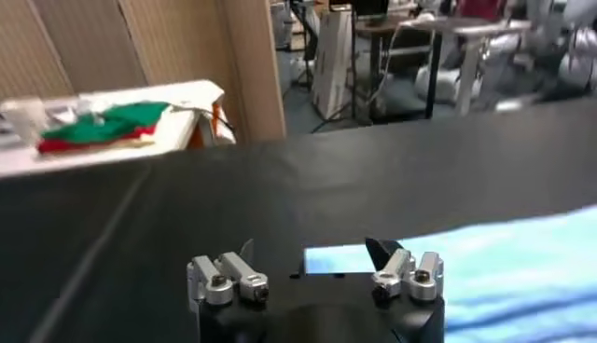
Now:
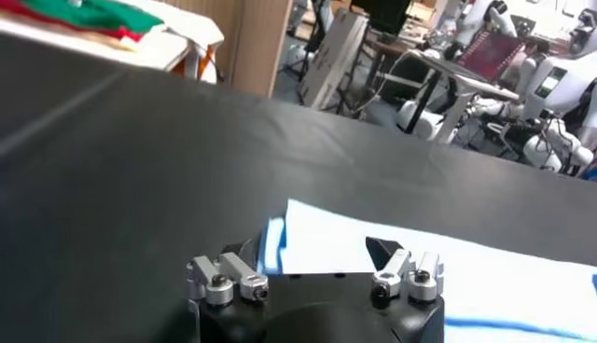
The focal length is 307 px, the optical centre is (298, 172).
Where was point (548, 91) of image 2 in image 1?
[563, 5]
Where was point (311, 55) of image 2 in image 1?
[311, 63]
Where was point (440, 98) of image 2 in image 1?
[453, 51]
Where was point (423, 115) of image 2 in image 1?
[440, 76]
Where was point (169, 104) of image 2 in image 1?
[193, 181]
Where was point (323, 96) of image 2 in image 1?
[335, 98]
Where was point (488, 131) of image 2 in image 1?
[516, 66]
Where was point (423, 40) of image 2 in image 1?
[414, 4]
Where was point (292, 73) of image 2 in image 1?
[300, 86]
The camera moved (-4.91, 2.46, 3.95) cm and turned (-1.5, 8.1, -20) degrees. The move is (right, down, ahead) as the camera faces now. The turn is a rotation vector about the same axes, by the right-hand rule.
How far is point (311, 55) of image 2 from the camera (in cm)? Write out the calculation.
In image 1: (311, 63)
Lens distortion: small
Without the rotation = (311, 63) rotated by (1.5, -8.1, 20) degrees = (306, 58)
Parallax in x = 306 - 311 = -5 px, too small to triangulate
Depth ≈ 347.7 cm
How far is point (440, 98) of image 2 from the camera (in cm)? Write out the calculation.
In image 1: (453, 51)
Lens distortion: small
Without the rotation = (453, 51) rotated by (1.5, -8.1, 20) degrees = (434, 100)
Parallax in x = 434 - 440 = -6 px, too small to triangulate
Depth ≈ 301.5 cm
